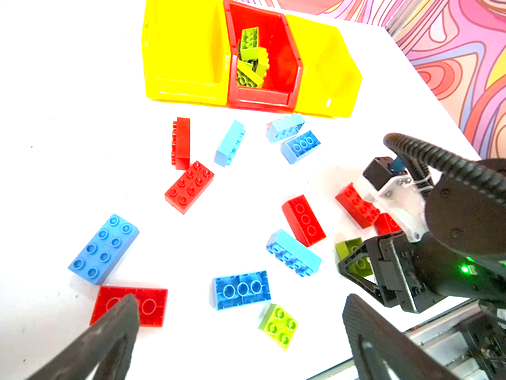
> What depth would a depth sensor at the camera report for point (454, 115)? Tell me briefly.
Close to 644 millimeters.
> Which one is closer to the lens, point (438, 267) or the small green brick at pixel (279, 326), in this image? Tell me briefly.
Point (438, 267), I think.
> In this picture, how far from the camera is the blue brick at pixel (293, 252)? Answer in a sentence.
It's 266 millimeters away.
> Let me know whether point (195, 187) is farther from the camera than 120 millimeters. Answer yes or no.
yes
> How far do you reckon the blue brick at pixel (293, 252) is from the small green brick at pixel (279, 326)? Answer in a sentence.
It's about 77 millimeters.
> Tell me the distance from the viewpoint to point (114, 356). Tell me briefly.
79 millimeters from the camera.
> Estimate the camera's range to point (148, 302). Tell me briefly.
Around 208 millimeters.
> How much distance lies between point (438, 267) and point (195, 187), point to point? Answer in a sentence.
My estimate is 264 millimeters.
